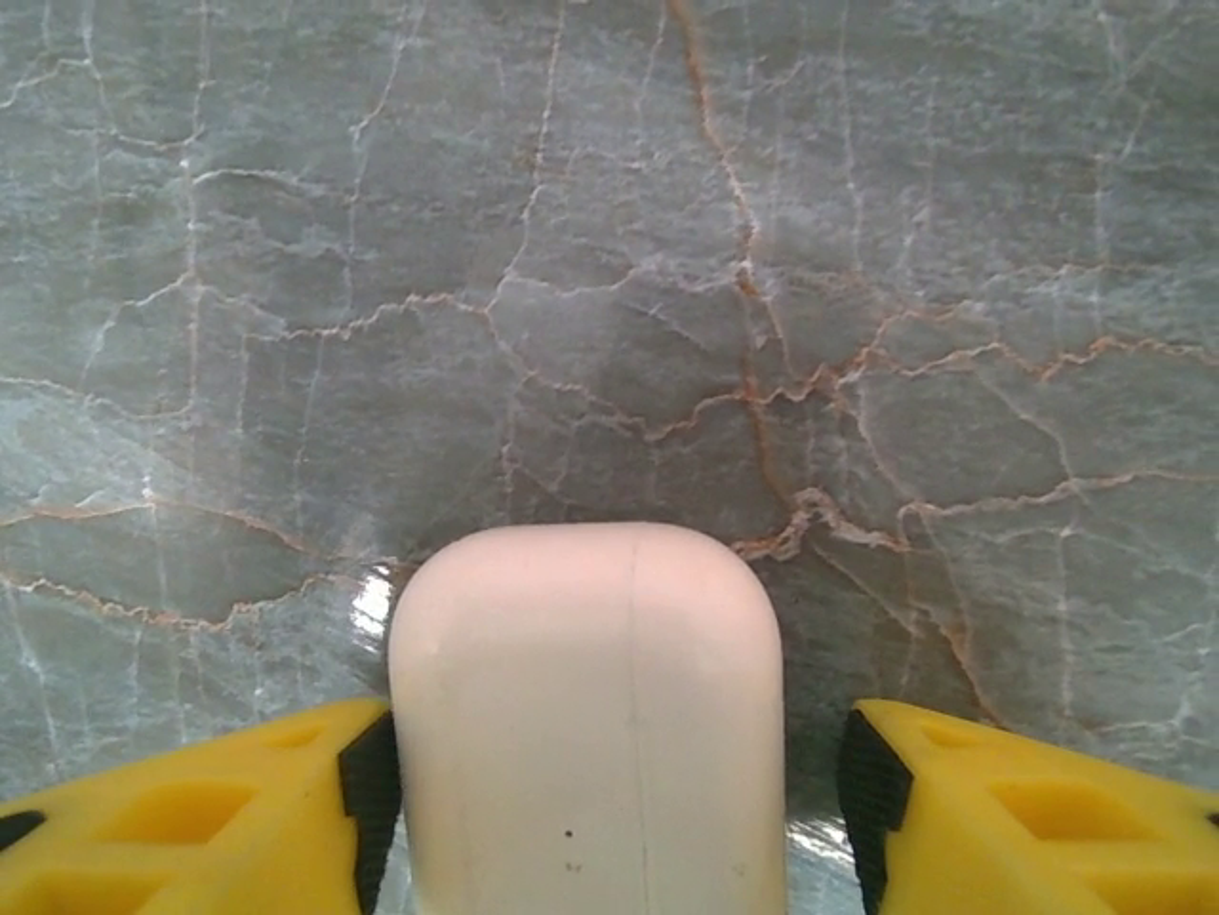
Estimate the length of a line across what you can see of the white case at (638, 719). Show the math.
True size ≈ 4.3 cm
Edge pixels: (397, 719), (781, 719)
Size in pixels = 781 - 397 = 384 px
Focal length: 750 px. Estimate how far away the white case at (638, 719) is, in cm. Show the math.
Distance from the camera = focal length * true size / size in pixels = 750 * 4.3 / 384 = 8.4 cm
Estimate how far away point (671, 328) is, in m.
0.09
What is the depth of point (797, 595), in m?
0.09
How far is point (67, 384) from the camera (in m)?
0.10
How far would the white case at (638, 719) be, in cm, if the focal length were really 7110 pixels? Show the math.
Distance from the camera = focal length * true size / size in pixels = 7110 * 4.3 / 384 = 79.6 cm
